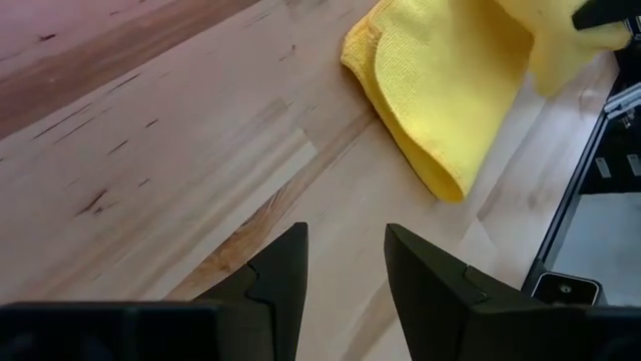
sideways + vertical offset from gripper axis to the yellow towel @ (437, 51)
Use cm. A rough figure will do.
right by 8 centimeters; up by 7 centimeters
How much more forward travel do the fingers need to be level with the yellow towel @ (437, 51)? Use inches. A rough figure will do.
7 inches
